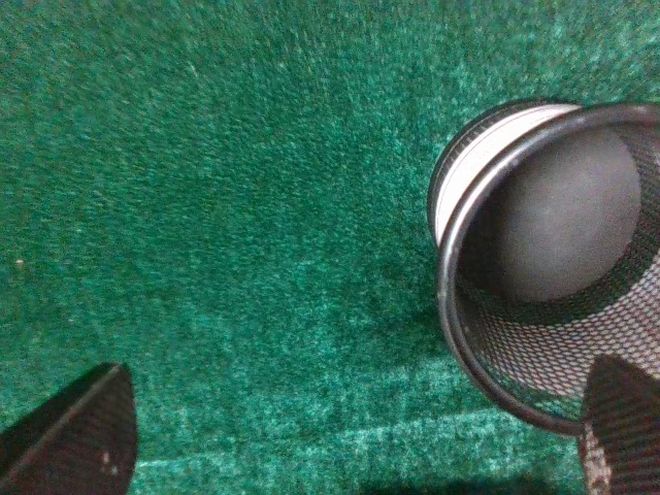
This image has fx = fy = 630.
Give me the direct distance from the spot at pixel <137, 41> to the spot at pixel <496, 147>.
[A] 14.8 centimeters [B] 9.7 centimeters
A
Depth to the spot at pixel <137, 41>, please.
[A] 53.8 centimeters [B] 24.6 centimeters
B
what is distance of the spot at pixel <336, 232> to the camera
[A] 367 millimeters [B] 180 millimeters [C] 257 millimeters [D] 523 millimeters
C
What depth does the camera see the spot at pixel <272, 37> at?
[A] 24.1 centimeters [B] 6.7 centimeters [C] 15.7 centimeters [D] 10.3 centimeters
A
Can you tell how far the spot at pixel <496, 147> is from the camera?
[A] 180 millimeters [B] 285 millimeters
A
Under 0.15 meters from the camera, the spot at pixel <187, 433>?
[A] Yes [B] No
B
